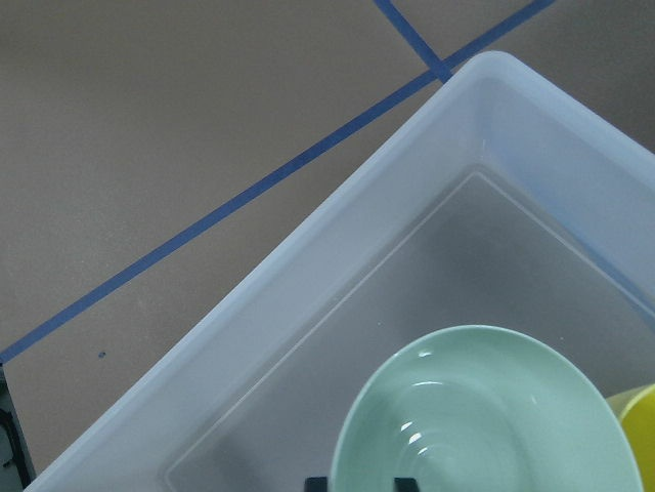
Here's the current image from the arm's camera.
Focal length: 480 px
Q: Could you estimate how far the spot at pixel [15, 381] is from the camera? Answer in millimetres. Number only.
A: 352
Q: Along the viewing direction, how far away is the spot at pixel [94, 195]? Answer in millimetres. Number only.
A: 382
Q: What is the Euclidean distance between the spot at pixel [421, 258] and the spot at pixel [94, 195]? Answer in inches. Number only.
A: 10.3
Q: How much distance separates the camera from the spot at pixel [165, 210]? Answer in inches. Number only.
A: 14.3
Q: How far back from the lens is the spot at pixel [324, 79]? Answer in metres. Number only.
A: 0.366
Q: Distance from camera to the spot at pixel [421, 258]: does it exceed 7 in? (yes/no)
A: Yes
